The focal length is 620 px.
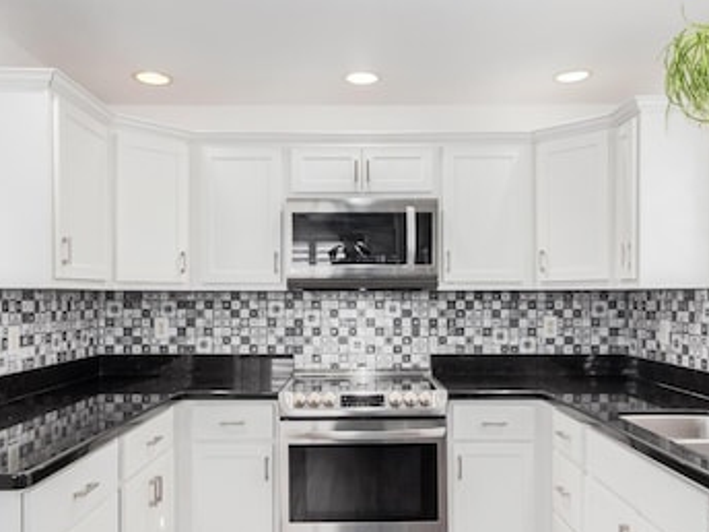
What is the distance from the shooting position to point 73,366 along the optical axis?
10.0ft

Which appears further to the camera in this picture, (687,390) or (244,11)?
(687,390)

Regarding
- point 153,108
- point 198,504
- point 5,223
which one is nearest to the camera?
point 5,223

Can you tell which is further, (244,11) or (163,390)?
(163,390)

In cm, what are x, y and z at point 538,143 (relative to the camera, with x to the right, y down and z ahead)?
(91, -60, 312)

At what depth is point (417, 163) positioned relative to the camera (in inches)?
124

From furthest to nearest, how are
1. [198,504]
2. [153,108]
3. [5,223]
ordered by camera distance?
[153,108] > [198,504] > [5,223]

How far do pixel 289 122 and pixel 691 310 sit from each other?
7.18 ft

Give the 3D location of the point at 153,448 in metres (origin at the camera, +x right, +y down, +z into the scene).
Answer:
(-0.81, 0.74, 2.46)

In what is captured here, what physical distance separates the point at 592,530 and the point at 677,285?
109cm

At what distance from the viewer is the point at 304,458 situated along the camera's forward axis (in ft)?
8.85

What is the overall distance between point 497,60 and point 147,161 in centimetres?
169

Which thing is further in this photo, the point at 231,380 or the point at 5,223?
the point at 231,380

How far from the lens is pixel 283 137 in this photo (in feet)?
10.3

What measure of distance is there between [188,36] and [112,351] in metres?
1.76

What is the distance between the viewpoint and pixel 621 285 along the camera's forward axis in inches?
110

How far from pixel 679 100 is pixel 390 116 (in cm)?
196

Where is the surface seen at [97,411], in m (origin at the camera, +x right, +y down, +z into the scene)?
(-0.98, 0.56, 2.33)

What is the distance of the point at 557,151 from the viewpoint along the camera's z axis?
3.06 metres

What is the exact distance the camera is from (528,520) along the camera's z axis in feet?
8.98

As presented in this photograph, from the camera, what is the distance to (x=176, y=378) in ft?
10.7

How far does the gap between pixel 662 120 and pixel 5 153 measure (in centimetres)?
260

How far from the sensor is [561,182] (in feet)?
9.95
